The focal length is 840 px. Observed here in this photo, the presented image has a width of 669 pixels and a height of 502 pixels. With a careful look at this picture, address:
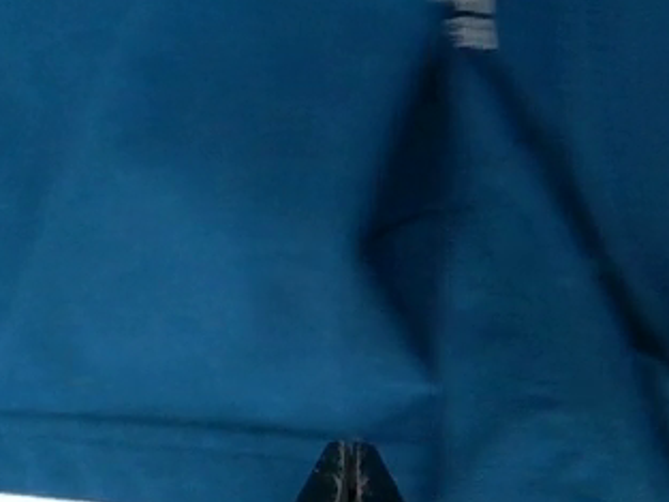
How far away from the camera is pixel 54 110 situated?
0.197m

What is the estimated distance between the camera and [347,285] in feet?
0.587

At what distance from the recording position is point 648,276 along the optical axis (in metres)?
0.152

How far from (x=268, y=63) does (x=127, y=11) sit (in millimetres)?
34

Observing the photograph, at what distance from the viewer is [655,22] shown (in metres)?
0.143

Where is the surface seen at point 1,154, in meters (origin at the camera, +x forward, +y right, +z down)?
(0.206, -0.080, -0.023)

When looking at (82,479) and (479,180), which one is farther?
(82,479)

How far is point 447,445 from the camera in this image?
179mm

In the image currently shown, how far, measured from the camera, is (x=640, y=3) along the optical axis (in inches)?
5.63

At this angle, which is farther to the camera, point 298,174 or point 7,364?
point 7,364

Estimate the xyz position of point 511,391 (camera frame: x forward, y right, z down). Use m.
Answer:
(0.167, 0.036, 0.029)

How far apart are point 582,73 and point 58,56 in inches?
4.48

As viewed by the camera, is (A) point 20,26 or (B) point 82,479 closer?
(A) point 20,26

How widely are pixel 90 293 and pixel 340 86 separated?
82 millimetres

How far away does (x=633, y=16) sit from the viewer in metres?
0.144

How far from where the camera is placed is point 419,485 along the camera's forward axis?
0.185m

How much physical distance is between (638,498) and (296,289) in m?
0.083

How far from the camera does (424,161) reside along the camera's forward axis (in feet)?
0.544

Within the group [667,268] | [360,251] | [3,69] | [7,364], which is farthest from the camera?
[7,364]

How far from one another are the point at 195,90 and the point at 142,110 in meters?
0.014

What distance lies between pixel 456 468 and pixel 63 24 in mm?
130

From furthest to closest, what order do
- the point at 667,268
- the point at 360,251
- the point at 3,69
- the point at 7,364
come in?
the point at 7,364 → the point at 3,69 → the point at 360,251 → the point at 667,268

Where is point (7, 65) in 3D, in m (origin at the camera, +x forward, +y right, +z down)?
(0.198, -0.075, -0.042)
